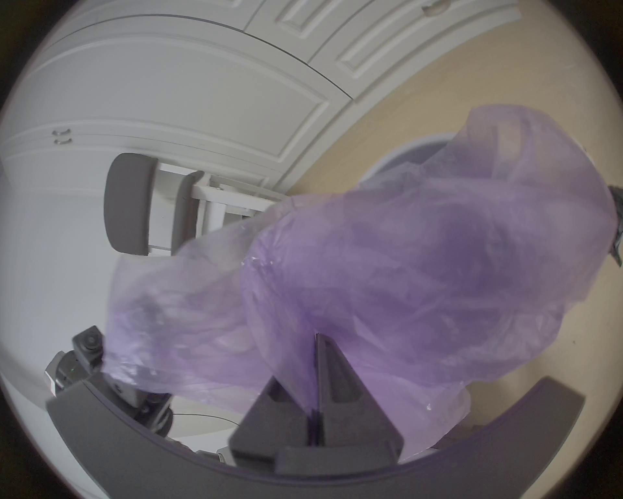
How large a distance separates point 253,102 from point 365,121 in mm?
363

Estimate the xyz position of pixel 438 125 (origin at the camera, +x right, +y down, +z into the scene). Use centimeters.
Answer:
(30.9, -30.2, 28.9)

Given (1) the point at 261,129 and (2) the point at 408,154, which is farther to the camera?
(1) the point at 261,129

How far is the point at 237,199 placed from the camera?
1.028 feet

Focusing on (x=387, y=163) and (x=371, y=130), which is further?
(x=371, y=130)

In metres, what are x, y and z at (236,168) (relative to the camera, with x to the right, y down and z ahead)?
(-0.307, -0.330, 0.608)

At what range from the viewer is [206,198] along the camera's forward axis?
0.279 metres

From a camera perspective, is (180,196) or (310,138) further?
(310,138)

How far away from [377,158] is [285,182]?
450 mm

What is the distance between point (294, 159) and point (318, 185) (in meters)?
0.144

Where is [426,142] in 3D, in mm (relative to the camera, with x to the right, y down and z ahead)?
(112, -105, 127)

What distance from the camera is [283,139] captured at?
0.527 metres

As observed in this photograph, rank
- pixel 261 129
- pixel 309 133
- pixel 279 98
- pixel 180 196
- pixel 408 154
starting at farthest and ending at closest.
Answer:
pixel 309 133
pixel 261 129
pixel 279 98
pixel 180 196
pixel 408 154

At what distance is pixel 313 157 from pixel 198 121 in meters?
0.445

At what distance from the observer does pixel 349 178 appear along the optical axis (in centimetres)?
51.8

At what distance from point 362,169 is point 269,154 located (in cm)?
35.3

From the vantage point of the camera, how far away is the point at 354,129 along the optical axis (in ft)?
1.674

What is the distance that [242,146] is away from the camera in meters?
0.517

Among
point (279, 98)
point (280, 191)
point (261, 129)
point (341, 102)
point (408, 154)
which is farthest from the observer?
point (280, 191)

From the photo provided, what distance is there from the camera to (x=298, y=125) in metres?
0.483

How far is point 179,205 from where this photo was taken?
0.246m

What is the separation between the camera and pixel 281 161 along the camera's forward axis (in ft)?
2.042

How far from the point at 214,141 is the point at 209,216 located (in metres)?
0.370
